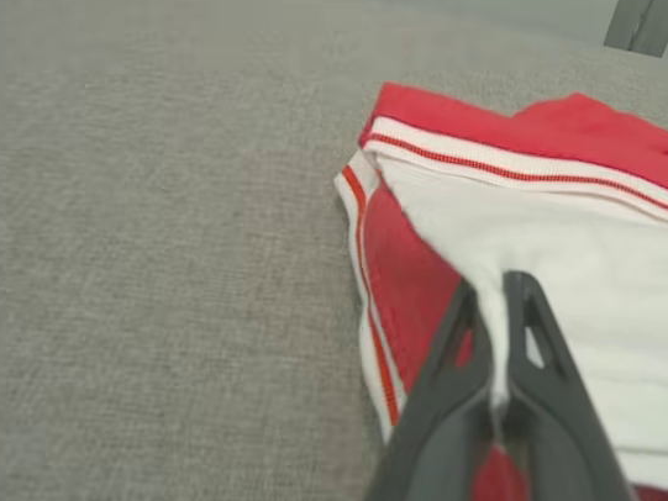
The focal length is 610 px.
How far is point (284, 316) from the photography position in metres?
0.188

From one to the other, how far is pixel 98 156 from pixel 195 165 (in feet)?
0.112

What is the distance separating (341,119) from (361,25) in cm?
10.1

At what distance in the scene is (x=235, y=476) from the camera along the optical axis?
0.510ft

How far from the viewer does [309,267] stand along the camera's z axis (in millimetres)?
202

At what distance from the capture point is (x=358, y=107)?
0.892 feet

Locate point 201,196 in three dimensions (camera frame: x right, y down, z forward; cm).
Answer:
(-4.4, -1.9, 22.5)

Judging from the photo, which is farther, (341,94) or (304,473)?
(341,94)

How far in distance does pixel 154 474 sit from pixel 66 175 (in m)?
0.119

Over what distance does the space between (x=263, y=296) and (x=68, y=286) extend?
55 millimetres

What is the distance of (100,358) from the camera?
17.9 cm

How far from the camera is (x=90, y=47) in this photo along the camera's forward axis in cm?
29.9

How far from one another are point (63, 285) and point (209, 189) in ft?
0.186

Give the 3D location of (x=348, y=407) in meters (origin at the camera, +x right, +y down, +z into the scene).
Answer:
(0.005, 0.043, 0.167)

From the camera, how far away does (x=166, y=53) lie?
29.8 cm

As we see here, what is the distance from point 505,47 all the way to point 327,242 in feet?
0.637

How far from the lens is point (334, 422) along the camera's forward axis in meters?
0.164

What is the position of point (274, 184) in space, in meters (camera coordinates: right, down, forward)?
(-0.020, -0.024, 0.231)

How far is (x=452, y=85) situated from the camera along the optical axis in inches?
11.45

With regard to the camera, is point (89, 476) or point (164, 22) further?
point (164, 22)

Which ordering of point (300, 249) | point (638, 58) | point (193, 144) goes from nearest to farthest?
point (300, 249), point (193, 144), point (638, 58)

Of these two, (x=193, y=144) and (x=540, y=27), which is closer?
(x=193, y=144)

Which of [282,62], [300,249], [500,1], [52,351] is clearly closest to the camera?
[52,351]
